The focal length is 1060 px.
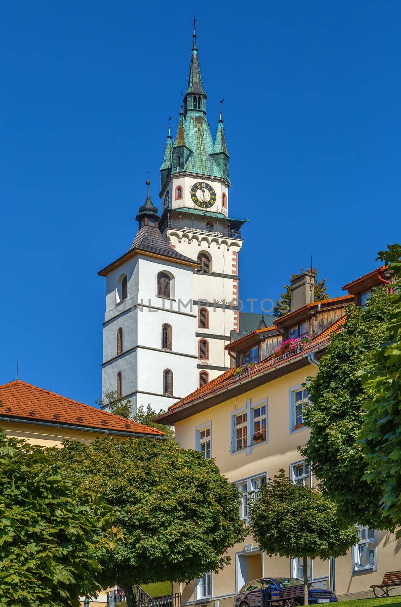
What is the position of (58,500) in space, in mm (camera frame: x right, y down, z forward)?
(-2552, 3540, 19078)

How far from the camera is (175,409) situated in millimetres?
45062

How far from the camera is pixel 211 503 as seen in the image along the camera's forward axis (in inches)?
1164

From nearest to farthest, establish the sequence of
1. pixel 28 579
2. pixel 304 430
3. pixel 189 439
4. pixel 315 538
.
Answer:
pixel 28 579, pixel 315 538, pixel 304 430, pixel 189 439

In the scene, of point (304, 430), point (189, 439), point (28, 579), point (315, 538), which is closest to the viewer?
point (28, 579)

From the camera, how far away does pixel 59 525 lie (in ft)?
61.8

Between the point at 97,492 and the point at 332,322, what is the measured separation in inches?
677

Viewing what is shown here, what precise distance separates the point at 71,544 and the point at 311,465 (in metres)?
7.46

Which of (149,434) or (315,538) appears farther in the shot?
(149,434)

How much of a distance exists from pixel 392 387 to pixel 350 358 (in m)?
8.22

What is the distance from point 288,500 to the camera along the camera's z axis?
103ft

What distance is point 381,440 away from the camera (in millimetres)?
16719

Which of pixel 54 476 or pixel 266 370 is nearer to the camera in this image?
pixel 54 476

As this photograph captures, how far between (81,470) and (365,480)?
10.6m

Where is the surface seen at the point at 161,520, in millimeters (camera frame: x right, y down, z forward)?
(-1045, 5779, 28266)

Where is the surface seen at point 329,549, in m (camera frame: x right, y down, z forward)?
(3.65, 6.94, 29.98)

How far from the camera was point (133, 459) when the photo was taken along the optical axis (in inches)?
1184

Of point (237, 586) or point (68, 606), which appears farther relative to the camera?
point (237, 586)

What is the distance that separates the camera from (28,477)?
1903cm

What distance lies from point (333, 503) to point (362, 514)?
332 inches

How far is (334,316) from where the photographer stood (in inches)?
1548

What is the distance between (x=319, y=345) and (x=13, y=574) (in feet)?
65.7

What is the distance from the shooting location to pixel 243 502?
40.7m
